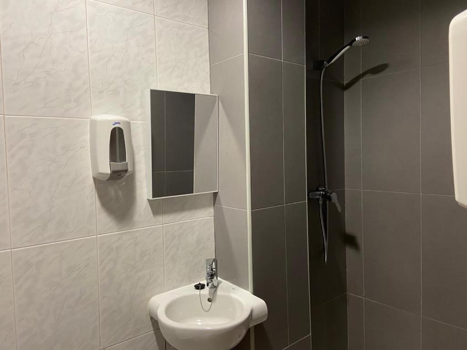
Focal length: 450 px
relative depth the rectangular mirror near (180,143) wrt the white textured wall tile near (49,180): 0.8 ft
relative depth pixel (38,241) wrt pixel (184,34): -1.0 ft
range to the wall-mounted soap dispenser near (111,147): 4.7 ft
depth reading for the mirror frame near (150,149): 5.1 ft
